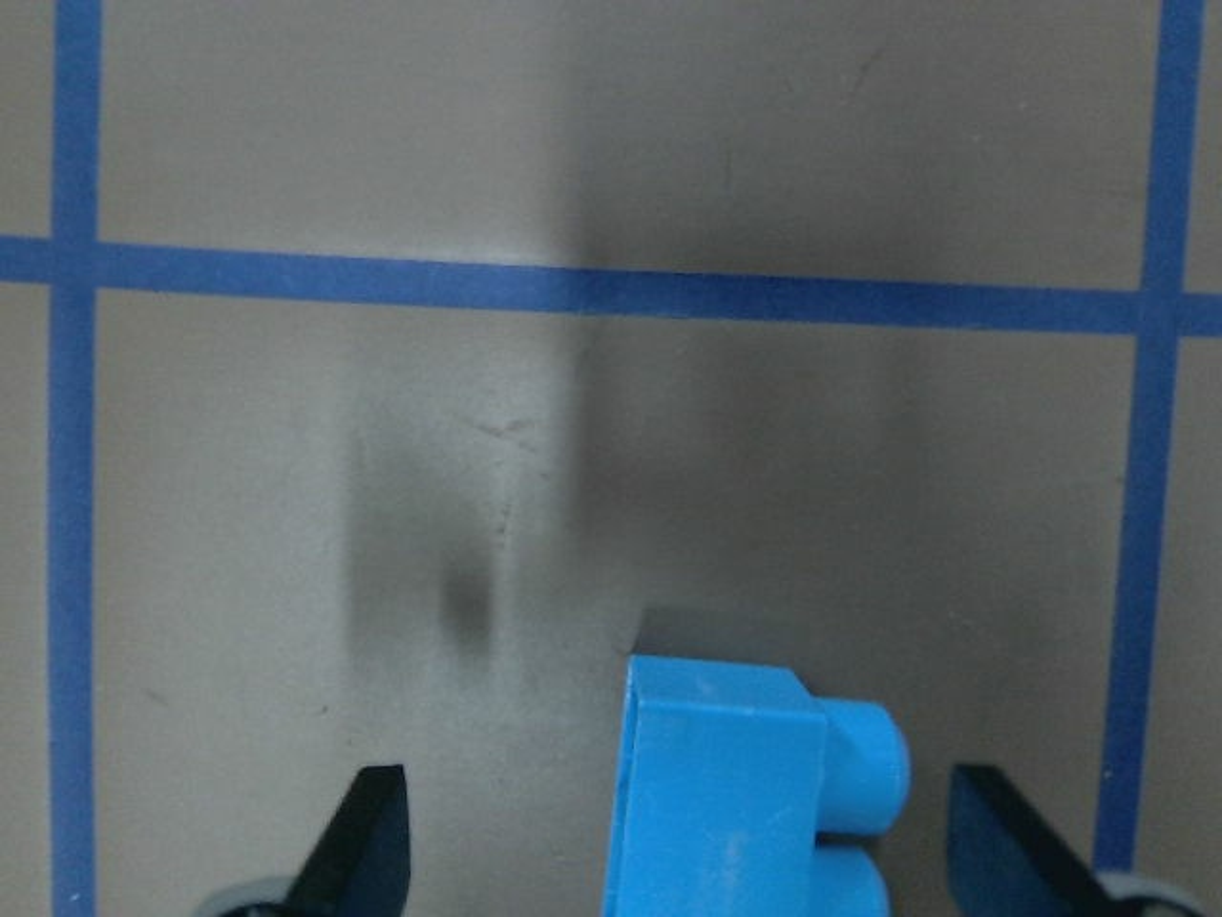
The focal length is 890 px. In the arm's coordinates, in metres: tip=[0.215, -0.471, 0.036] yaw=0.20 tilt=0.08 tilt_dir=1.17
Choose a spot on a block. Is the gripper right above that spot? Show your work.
Block: pixel (745, 791)
Spot straight below the gripper: (677, 754)
Error right in the picture ≈ 0.014 m
Error up in the picture ≈ -0.009 m
Picture right, in the arm's axes = (cos(yaw), sin(yaw)) = (cos(0.20), sin(0.20)) = (0.980, 0.199)
Picture up, in the arm's axes = (-sin(yaw), cos(yaw)) = (-0.199, 0.980)
Move = error right × picture right + error up × picture up = 0.014 × (0.980, 0.199) + (-0.009) × (-0.199, 0.980) = (0.016, -0.006) m
Target = tip + move = (0.215, -0.471) + (0.016, -0.006) = (0.231, -0.477) m
Length of the move = √(0.016² + (-0.006)²) = 0.017 m
Lined up (within 0.02 m)? 0.017 < 0.02, so yes
